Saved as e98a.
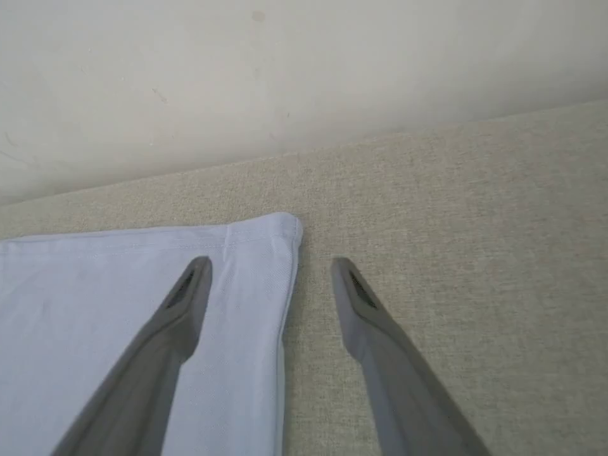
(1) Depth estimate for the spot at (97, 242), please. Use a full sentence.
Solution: The camera sees the spot at (97, 242) at a depth of 0.278 m.
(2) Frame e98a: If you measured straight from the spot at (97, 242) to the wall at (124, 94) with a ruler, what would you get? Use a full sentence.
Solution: The distance separating the spot at (97, 242) and the wall at (124, 94) is roughly 0.146 m.
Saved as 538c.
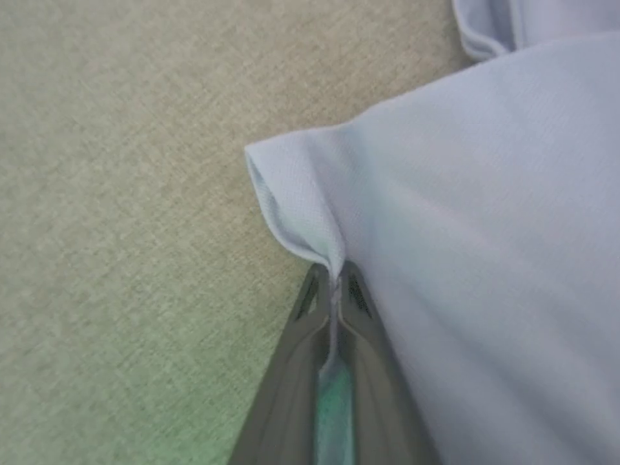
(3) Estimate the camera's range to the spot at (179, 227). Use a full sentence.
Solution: Measured from the camera, the spot at (179, 227) is 0.115 m away.
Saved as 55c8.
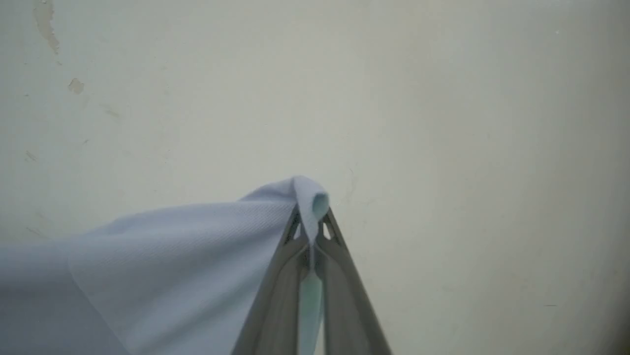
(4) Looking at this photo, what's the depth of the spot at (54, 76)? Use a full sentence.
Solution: Seen from the camera, the spot at (54, 76) lies at a depth of 0.268 m.
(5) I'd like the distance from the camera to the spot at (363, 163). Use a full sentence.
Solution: In camera coordinates, the spot at (363, 163) has a depth of 0.347 m.
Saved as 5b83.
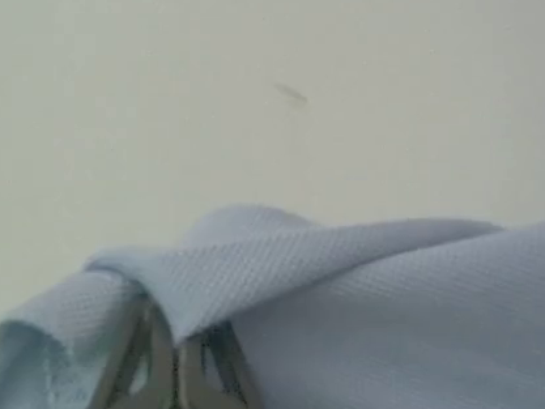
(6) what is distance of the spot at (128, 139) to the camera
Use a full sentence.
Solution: The range from the camera to the spot at (128, 139) is 0.256 m.
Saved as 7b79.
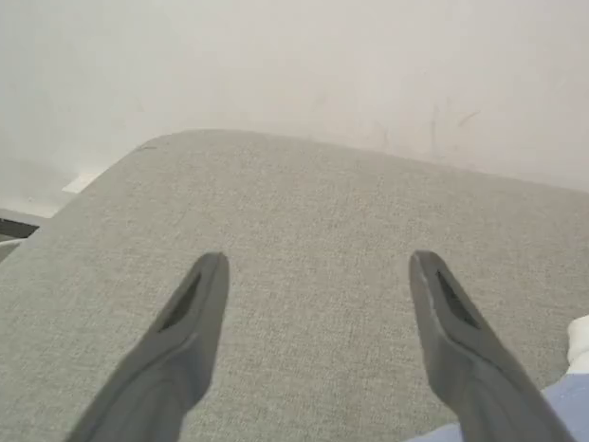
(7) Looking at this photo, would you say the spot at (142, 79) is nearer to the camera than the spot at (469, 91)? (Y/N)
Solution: N
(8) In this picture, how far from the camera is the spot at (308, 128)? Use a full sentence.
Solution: The spot at (308, 128) lies at roughly 0.611 m from the camera.
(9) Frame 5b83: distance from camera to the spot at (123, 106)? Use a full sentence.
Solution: The spot at (123, 106) is at a depth of 0.256 m.
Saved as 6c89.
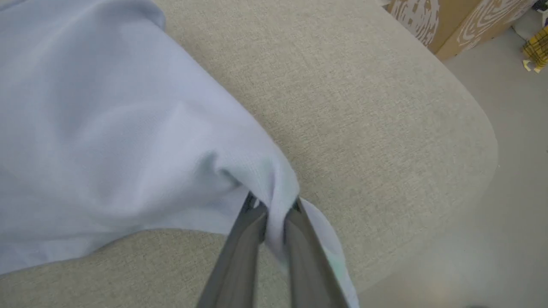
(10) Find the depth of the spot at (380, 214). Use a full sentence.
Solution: The picture puts the spot at (380, 214) at a depth of 0.157 m.
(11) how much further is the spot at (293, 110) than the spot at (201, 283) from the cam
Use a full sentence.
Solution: With the spot at (201, 283) set to zero depth, the spot at (293, 110) sits at 0.049 m.
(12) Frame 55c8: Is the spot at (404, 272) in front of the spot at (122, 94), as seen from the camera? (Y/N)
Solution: N
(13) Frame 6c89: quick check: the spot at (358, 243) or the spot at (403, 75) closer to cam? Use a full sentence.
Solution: Between the spot at (358, 243) and the spot at (403, 75), the one more in the foreground is the spot at (358, 243).
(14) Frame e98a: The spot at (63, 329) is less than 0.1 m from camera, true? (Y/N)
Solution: N
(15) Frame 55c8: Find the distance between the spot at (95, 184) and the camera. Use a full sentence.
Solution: The spot at (95, 184) sits 0.282 m from the camera.
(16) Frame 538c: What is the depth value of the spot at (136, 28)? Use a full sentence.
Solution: The depth of the spot at (136, 28) is 0.137 m.
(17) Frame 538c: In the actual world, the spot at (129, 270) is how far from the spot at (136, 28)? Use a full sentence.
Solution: The vector from the spot at (129, 270) to the spot at (136, 28) has a length of 0.103 m.
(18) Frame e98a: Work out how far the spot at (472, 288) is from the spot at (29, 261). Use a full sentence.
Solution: The distance from the spot at (472, 288) to the spot at (29, 261) is 0.387 m.
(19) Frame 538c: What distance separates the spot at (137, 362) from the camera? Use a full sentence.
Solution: From where the picture was taken, the spot at (137, 362) is about 0.106 m away.
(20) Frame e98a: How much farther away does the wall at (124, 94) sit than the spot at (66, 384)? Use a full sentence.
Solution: Relative to the camera, the wall at (124, 94) is deeper than the spot at (66, 384) by 0.082 m.
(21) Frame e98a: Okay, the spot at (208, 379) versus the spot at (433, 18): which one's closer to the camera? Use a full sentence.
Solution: Looking at the spot at (208, 379) and the spot at (433, 18), the camera sits closer to the spot at (208, 379).
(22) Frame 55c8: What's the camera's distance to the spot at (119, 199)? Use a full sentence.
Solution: The picture puts the spot at (119, 199) at a depth of 0.292 m.
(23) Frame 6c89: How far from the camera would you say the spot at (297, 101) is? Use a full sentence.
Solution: The camera sees the spot at (297, 101) at a depth of 0.191 m.
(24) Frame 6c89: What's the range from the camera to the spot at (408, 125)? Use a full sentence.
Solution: In camera coordinates, the spot at (408, 125) has a depth of 0.184 m.
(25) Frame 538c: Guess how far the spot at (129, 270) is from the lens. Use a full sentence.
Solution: The camera sees the spot at (129, 270) at a depth of 0.113 m.
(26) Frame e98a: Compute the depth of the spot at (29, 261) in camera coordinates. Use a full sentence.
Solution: The z-distance from the camera to the spot at (29, 261) is 0.285 m.
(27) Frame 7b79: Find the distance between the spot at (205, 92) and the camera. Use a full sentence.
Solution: The camera sees the spot at (205, 92) at a depth of 0.622 m.
